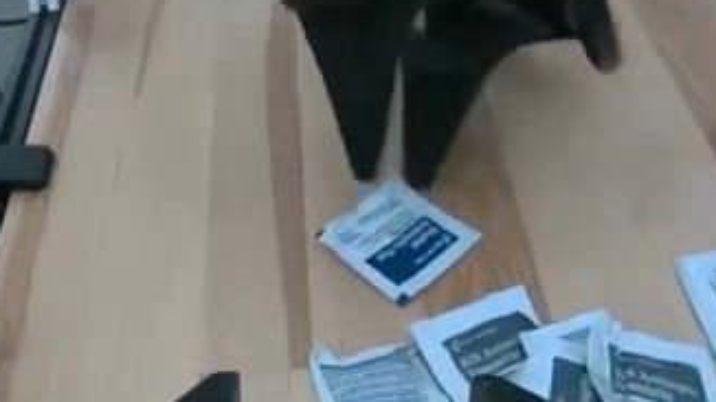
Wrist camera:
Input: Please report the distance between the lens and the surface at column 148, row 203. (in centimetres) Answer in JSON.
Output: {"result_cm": 32}
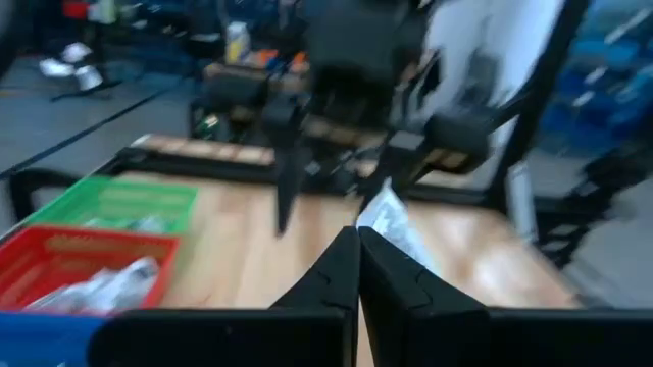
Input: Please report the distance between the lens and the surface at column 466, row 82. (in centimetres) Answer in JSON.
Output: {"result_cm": 393}
